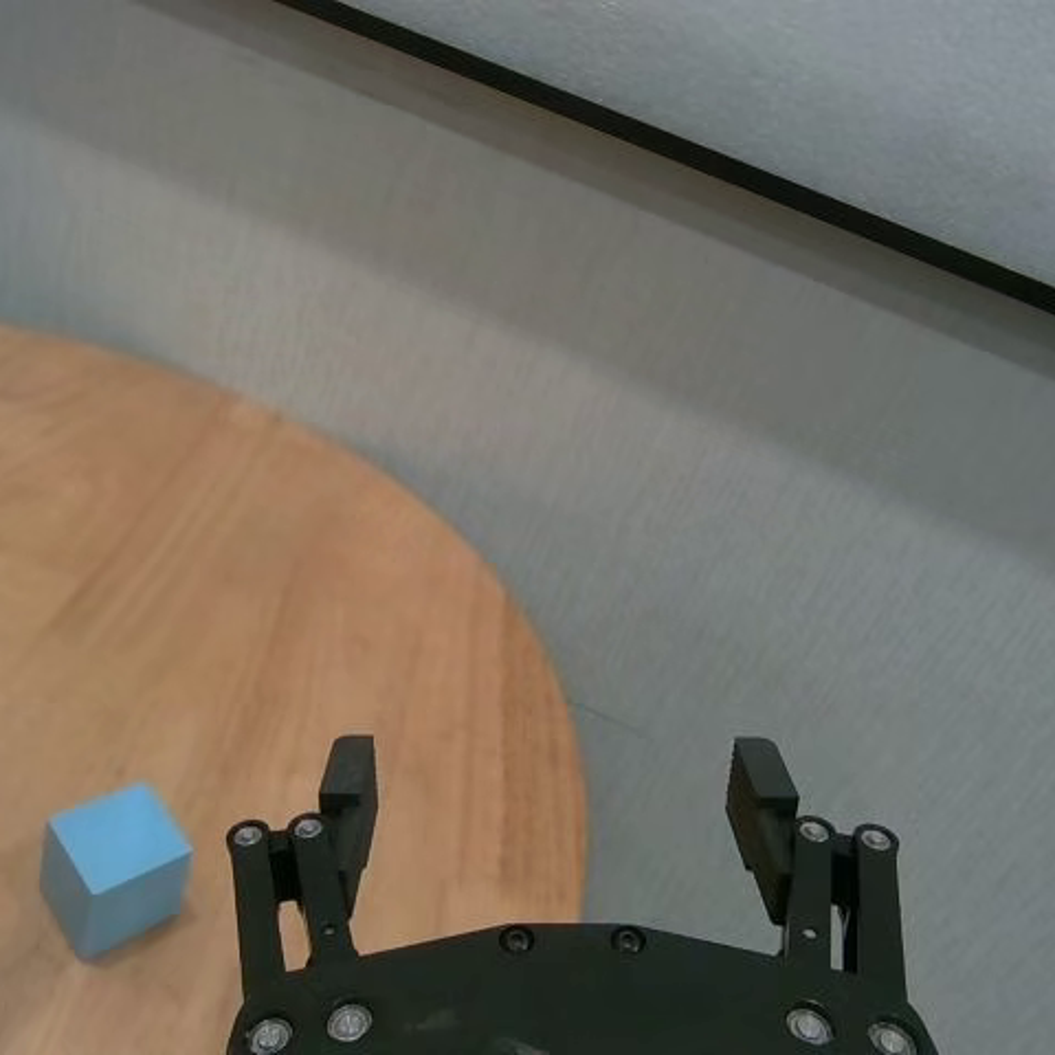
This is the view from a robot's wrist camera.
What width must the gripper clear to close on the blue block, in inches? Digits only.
1.7
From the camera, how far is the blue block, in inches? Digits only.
9.4
